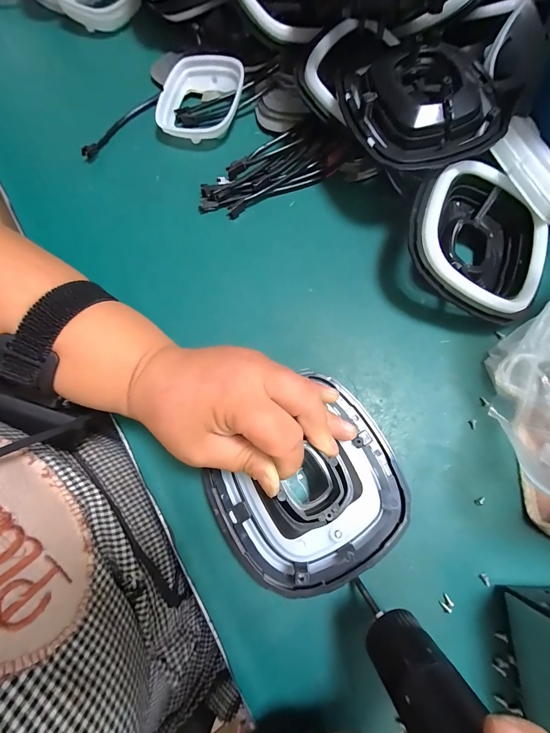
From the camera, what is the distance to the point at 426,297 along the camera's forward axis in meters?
0.281

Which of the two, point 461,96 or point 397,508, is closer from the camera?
point 397,508

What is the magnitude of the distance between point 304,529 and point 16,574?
154mm

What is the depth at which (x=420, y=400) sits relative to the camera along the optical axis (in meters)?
0.253

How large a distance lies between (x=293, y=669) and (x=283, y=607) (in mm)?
35

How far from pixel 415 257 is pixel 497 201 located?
0.406 feet

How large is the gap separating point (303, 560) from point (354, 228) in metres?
0.293

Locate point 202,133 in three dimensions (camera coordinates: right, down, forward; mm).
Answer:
(-77, -247, 322)

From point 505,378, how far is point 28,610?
33.5 cm

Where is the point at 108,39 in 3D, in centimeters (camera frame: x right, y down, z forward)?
(-22.4, -44.1, 41.0)

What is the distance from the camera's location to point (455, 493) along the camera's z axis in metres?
0.231

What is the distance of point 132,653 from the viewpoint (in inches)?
7.08

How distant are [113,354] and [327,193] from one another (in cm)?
26.5

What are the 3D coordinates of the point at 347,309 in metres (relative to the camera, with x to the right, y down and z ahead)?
(0.069, -0.055, 0.291)

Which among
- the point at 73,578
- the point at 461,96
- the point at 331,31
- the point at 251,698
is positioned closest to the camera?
the point at 73,578

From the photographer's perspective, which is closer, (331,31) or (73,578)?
(73,578)

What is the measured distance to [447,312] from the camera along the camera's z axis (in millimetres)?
277

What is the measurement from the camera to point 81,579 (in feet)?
0.572

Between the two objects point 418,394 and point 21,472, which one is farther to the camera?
point 418,394

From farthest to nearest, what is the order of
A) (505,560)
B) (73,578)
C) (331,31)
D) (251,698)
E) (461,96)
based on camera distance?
1. (331,31)
2. (461,96)
3. (505,560)
4. (251,698)
5. (73,578)

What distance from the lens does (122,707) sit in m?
0.157

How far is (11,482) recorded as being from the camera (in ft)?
0.558

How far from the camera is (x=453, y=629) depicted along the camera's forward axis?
20.4 cm
